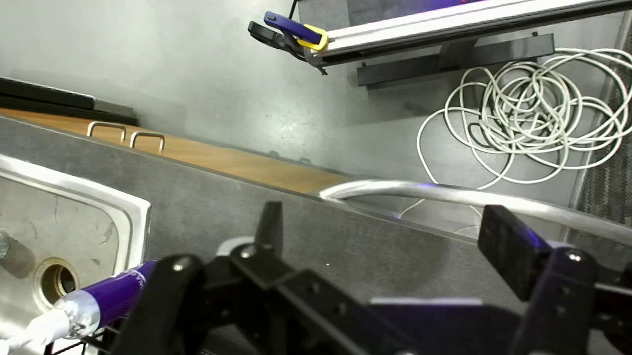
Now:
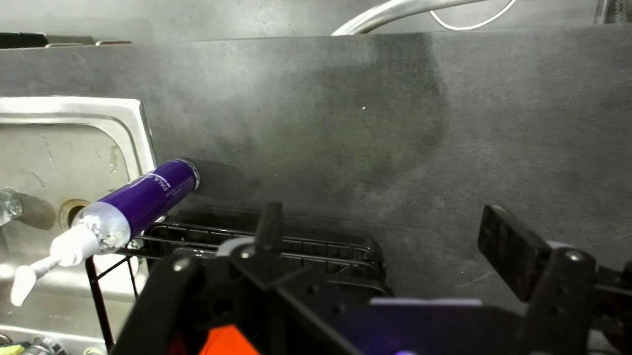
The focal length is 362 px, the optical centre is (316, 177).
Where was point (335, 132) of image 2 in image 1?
hidden
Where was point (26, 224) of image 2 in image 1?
[3, 267]
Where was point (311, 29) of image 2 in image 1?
[321, 153]
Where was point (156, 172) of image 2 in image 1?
[140, 270]
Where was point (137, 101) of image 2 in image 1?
[148, 203]
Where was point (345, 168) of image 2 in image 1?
hidden
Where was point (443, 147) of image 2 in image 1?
hidden
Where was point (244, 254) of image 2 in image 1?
on the gripper
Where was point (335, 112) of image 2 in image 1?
[303, 260]
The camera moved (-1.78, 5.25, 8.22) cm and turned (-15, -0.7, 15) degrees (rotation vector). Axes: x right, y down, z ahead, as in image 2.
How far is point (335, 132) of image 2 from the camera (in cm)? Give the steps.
Same point in image 1: hidden, so can't triangulate
Estimated depth ≈ 39.2 cm
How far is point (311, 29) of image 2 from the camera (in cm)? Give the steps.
Same point in image 1: (321, 153)
Lens distortion: small
With the camera's turn undone = (321, 153) rotated by (15, 0.7, -15) degrees = (306, 54)
Disparity in y = 54 - 29 = 25 px
Pixels from centre = 54 - 177 = -123 px
Depth = (focal length × move down - pixels from centre × move ahead) / disparity = (362 × 5.25 - (-123) × 8.22) / 25 = (1900.5 - (-1011.06)) / 25 = 2911.56 / 25 = 116.5 cm
